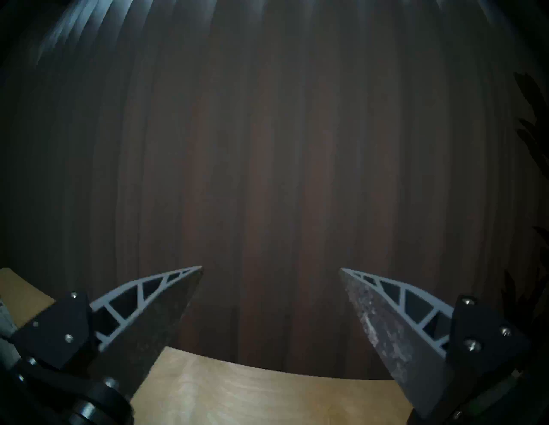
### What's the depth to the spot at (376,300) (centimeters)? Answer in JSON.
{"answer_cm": 8.0}

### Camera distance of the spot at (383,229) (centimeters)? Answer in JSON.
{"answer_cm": 71.2}

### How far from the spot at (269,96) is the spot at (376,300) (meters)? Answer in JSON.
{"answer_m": 0.824}

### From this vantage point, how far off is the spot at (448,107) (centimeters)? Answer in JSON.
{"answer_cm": 64.8}

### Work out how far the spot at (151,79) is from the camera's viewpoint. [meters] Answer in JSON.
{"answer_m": 0.842}

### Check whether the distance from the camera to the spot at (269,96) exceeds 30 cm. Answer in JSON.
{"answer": true}

